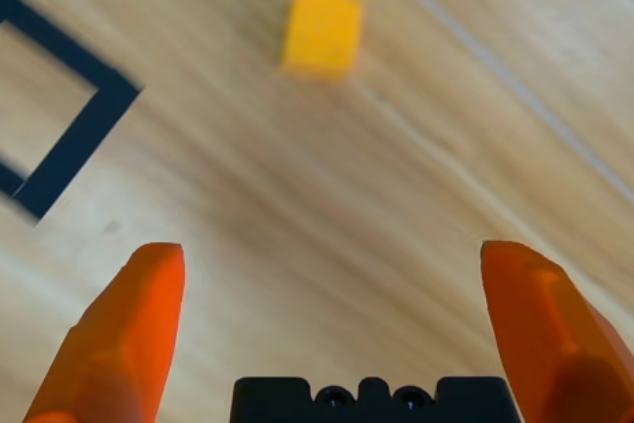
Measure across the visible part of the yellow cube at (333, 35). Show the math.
True size ≈ 4.2 cm
Endpoints: (285, 27), (360, 40)
Size in the image = √((360 - 285)² + (40 - 27)²) = 76 px
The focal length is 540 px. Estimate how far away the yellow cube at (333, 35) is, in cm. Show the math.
Distance = focal length × true size / size in the image = 540 × 4.2 / 76 = 29.8 cm
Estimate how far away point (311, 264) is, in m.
0.35
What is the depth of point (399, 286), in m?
0.36
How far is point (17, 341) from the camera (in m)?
0.32
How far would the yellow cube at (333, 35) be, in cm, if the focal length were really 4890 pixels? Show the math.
Distance = focal length × true size / size in the image = 4890 × 4.2 / 76 = 270.2 cm
